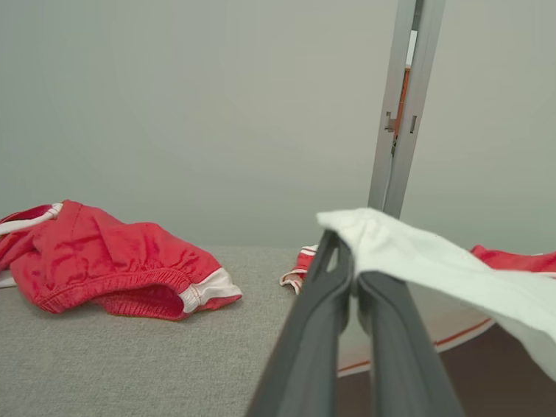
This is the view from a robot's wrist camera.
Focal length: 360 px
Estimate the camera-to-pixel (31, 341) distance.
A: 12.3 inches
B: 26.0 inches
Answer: A
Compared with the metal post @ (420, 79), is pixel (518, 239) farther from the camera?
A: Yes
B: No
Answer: A
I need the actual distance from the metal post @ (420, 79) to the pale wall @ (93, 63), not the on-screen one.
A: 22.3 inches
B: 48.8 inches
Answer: A
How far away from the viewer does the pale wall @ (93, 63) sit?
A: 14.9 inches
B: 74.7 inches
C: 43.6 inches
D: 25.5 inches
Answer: D
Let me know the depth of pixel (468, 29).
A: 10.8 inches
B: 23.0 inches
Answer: B
